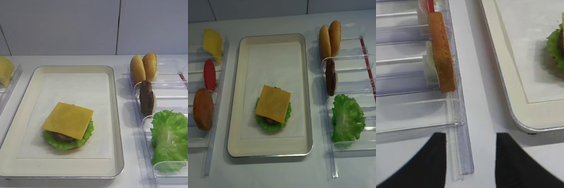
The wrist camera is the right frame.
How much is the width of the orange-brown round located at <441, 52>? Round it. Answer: about 2 centimeters
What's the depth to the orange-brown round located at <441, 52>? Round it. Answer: about 26 centimeters
